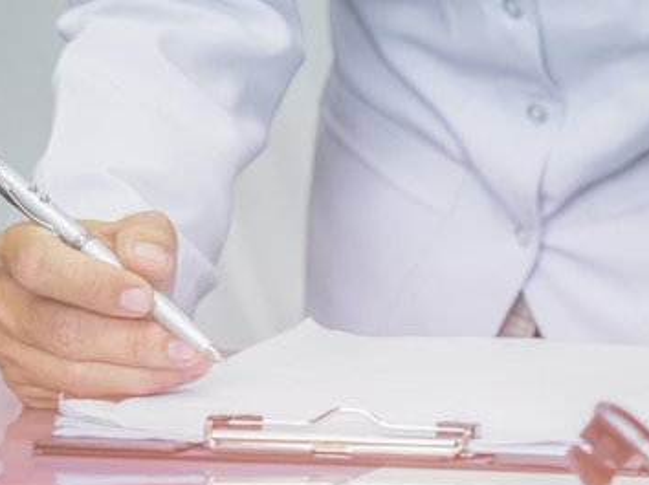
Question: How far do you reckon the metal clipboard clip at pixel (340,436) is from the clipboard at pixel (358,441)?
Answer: 0.4 inches

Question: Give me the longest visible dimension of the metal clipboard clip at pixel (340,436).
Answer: 4.1 inches

